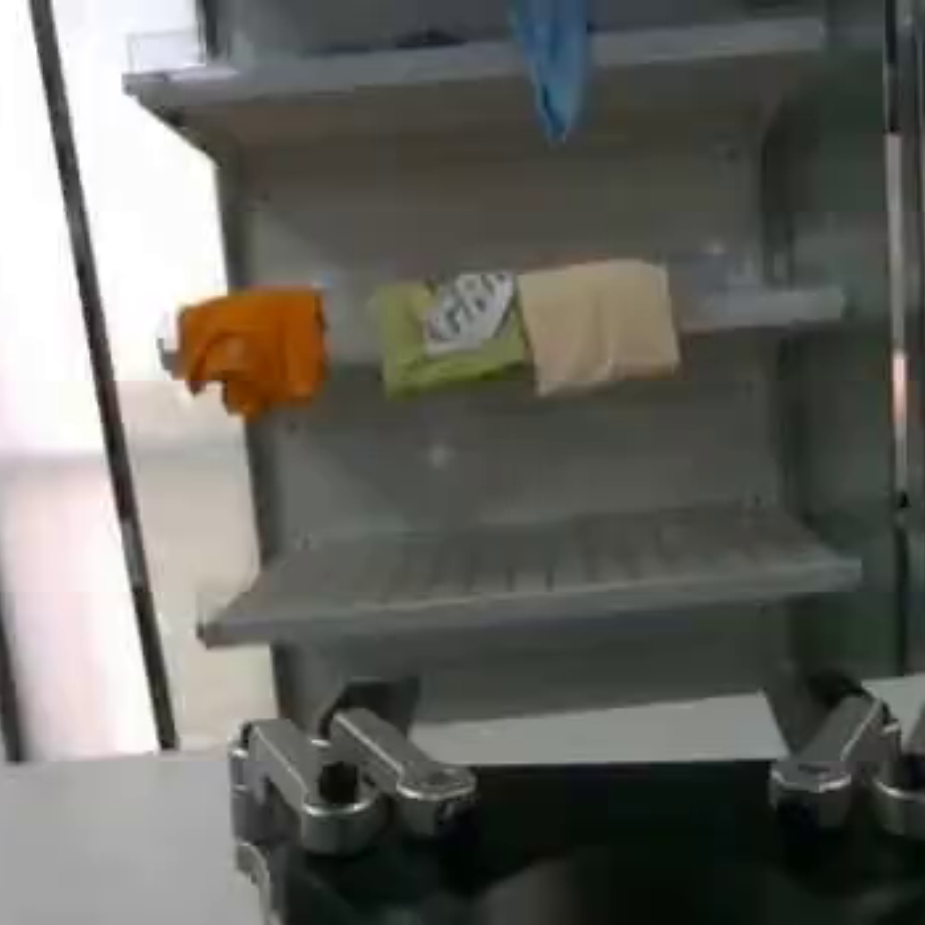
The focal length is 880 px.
Input: how wide the fabric at pixel 598,305 is?
Output: The real-world width of the fabric at pixel 598,305 is close to 7.4 inches.
Input: I want to know how far the fabric at pixel 598,305 is from the camera.
Output: The camera sees the fabric at pixel 598,305 at a depth of 44.4 inches.
